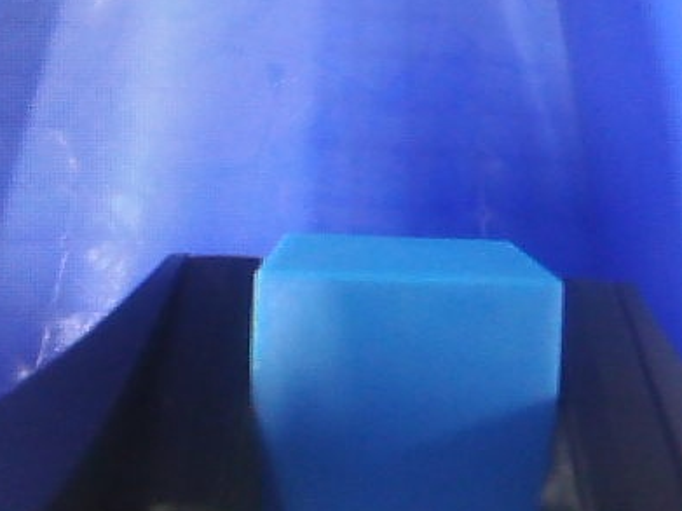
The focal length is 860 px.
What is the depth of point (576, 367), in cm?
8.8
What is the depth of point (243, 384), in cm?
8.6
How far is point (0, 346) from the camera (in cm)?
35.5
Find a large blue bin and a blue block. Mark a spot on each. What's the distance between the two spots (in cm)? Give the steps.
Large blue bin: pixel (185, 9), depth ~ 47.2 cm
Blue block: pixel (407, 358), depth ~ 8.8 cm
Difference across the image ~ 14.5 cm
Depth difference = 47.2 - 8.8 = 38.4 cm
Total distance = sqrt(difference across the image**2 + depth difference**2) = sqrt(14.5**2 + 38.4**2) = 41.0 cm
